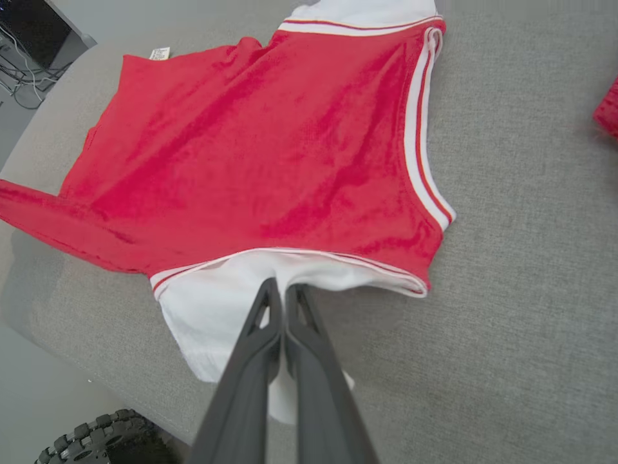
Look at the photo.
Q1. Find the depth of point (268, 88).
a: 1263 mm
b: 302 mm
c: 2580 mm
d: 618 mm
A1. b: 302 mm

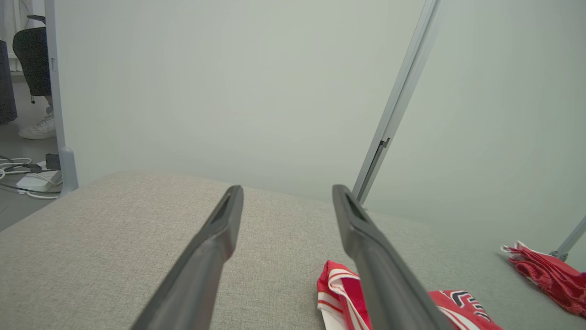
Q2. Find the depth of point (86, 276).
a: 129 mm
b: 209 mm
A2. b: 209 mm

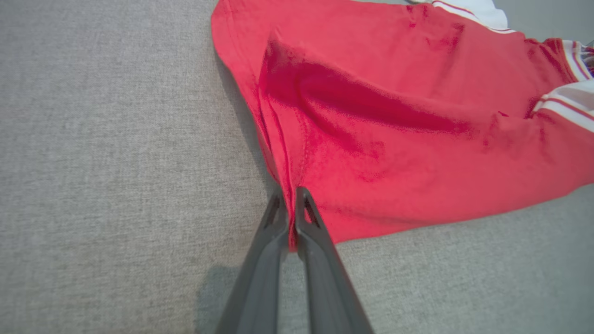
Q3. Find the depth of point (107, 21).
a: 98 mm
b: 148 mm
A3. b: 148 mm

